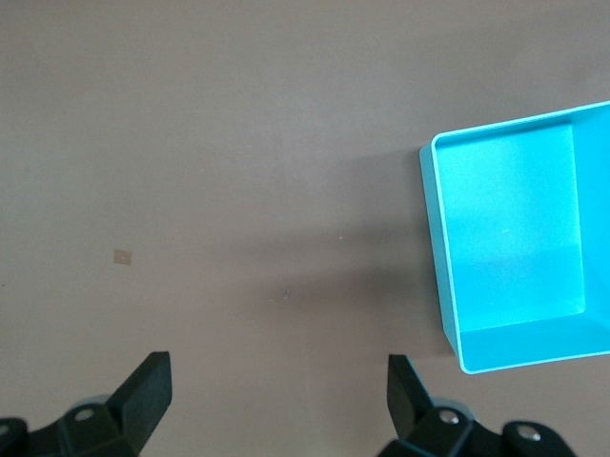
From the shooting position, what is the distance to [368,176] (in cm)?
55.5

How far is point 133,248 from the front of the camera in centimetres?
58.8

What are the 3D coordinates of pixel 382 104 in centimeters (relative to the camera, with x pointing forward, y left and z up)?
(53.7, -11.0, 18.4)

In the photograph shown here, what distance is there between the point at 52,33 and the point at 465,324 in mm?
769

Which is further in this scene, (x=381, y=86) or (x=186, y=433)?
(x=186, y=433)

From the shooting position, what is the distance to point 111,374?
625 millimetres

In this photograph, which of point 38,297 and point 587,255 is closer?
point 587,255

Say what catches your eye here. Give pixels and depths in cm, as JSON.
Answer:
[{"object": "bin", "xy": [440, 239], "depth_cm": 49.2}]

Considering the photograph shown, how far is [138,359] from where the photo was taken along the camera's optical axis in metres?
0.618

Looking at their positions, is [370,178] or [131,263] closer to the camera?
[370,178]

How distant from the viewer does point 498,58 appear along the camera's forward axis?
20.51 inches

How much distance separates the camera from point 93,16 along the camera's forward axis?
1.759 ft

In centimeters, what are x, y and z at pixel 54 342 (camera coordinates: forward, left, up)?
(62.0, 42.9, -19.1)

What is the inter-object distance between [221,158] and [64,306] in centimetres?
36.5

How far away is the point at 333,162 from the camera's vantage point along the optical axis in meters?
0.553

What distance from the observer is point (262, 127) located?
1.804 ft

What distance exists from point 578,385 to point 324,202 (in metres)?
0.506

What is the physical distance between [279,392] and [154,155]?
17.07 inches
